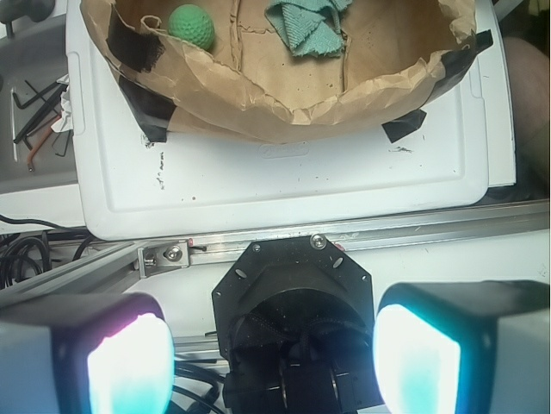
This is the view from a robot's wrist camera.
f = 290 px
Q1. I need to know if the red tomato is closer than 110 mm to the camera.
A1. Not found

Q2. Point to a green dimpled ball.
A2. (191, 24)

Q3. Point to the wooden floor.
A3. Wooden floor not visible

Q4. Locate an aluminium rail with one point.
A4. (413, 228)

